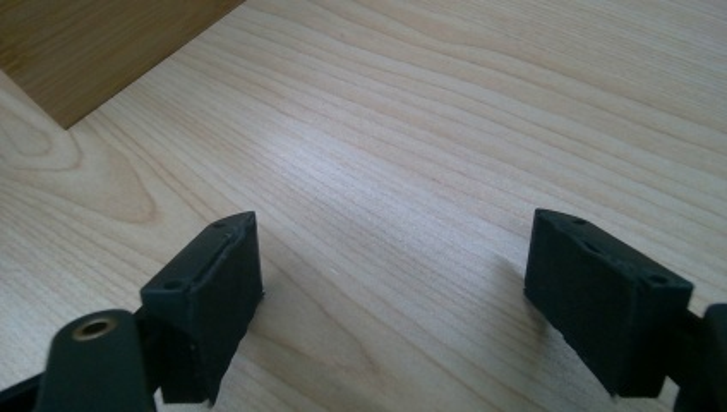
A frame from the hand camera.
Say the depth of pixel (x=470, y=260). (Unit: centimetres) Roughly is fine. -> It's roughly 11 cm from the lens.
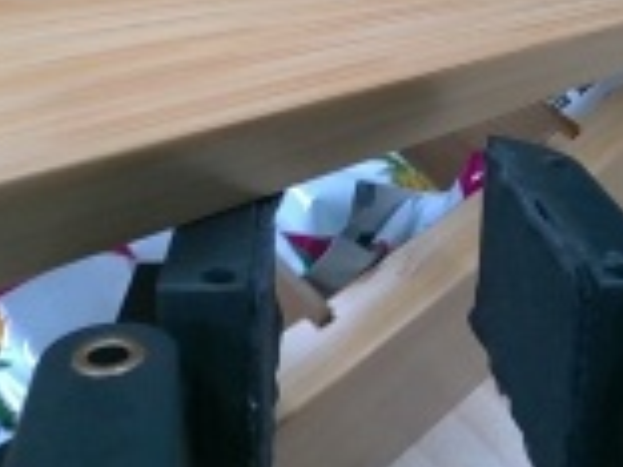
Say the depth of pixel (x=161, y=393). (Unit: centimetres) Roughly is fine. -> It's roughly 7 cm from the lens.
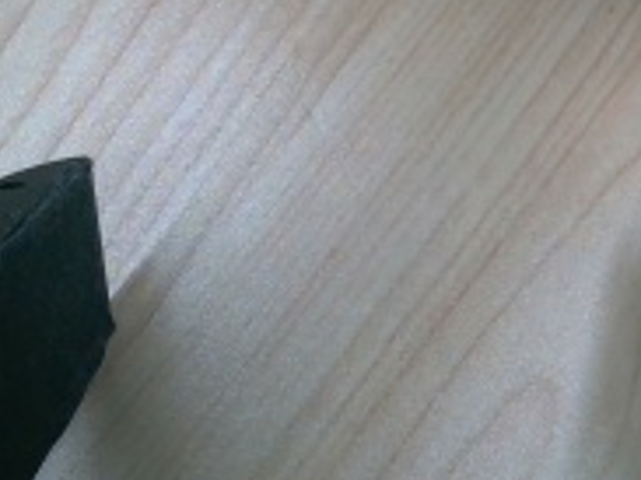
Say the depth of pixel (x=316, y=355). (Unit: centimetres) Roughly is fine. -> It's roughly 10 cm from the lens.
